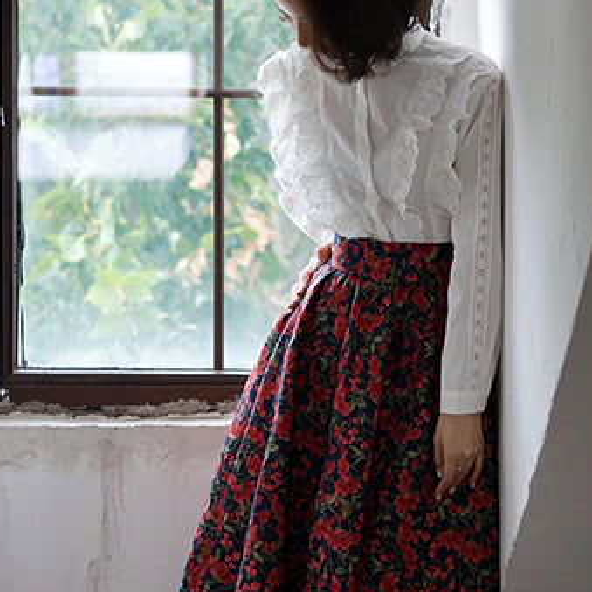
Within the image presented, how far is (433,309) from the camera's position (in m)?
2.21

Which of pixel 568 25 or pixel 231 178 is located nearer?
pixel 568 25

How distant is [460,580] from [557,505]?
228mm

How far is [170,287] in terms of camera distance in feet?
9.09

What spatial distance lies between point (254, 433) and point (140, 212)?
617 millimetres

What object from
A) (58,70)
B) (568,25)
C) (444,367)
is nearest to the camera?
(568,25)

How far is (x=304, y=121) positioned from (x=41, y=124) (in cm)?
67

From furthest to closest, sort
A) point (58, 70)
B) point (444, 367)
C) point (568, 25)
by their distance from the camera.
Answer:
point (58, 70) → point (444, 367) → point (568, 25)

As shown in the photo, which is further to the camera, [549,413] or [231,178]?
[231,178]

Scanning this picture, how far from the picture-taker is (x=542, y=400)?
1912mm

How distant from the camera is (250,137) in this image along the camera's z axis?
2766 millimetres

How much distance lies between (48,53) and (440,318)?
2.98 feet

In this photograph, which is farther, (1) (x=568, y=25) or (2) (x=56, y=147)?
(2) (x=56, y=147)

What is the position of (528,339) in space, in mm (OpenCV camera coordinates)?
(281, 53, 1998)

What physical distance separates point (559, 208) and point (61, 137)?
1.17 metres

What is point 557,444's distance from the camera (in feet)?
6.31

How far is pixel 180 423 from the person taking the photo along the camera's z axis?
104 inches

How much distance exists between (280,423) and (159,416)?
54cm

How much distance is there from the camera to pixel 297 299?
91.8 inches

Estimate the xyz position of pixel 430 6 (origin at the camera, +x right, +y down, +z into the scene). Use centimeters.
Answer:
(20, -43, 247)

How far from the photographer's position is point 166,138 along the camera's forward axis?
2.76 m

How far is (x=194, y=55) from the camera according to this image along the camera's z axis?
276cm

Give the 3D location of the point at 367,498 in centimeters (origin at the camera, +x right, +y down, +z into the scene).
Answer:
(9, 27, 217)
